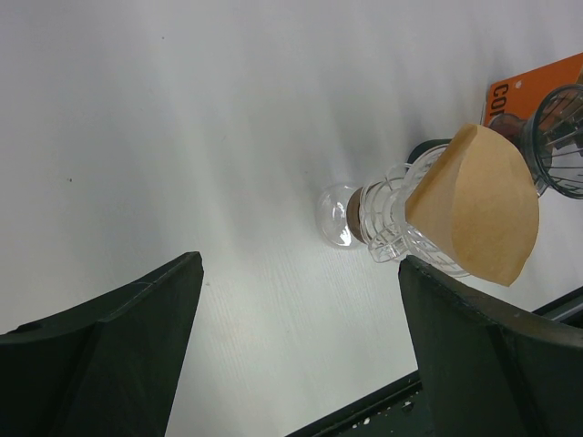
<question>For this image, determine the depth of point (204, 398). Use millimeters.</question>
<answer>422 mm</answer>
<question>Please report the distance between the lens and point (389, 144). Use millimeters.</question>
<answer>500 mm</answer>
<question>What is the distance between point (11, 130) and point (42, 391), measured point to point (millimeters)?</question>
<answer>425 mm</answer>
<question>Point (273, 106) closer than point (42, 391)? (yes/no)</question>
<answer>no</answer>
